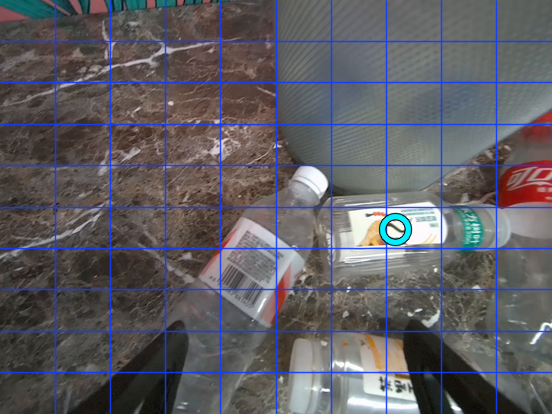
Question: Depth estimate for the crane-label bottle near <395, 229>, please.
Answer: 0.175 m

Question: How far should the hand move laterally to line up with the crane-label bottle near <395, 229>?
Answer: Right 0.079 m

